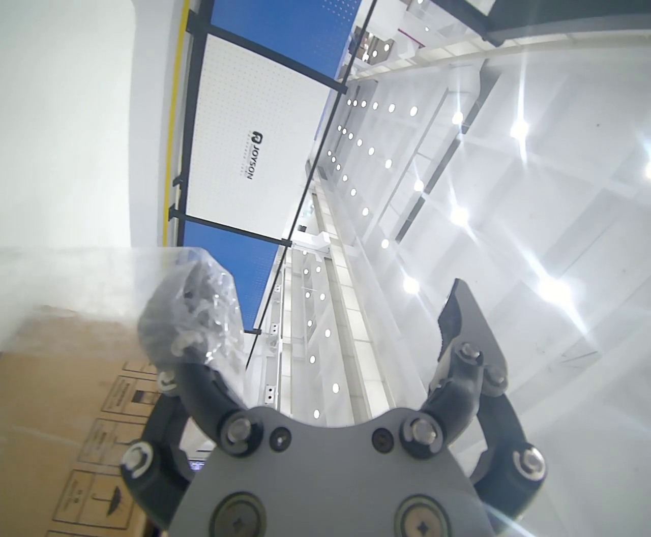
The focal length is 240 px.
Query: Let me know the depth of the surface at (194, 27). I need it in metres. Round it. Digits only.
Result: 1.51
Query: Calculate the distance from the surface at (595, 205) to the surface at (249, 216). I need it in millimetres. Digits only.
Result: 5487
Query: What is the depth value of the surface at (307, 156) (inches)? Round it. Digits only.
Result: 83
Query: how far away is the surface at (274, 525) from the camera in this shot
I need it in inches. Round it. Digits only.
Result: 2
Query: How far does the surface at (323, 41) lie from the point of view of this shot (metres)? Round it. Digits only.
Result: 1.65
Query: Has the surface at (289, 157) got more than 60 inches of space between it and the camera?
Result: yes
